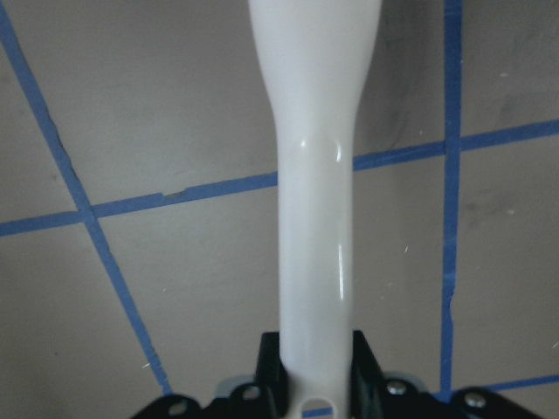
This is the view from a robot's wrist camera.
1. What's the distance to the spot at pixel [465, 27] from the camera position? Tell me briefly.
The camera is separated from the spot at pixel [465, 27] by 22.3 centimetres.
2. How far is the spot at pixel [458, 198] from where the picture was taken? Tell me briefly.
From where the picture was taken, the spot at pixel [458, 198] is about 27.4 centimetres away.
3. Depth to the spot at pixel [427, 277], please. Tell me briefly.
Looking through the camera, the spot at pixel [427, 277] is about 30.5 centimetres away.
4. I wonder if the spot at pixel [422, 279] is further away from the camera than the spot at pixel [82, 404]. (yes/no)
no
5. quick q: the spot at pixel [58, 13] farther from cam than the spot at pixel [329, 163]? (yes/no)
yes
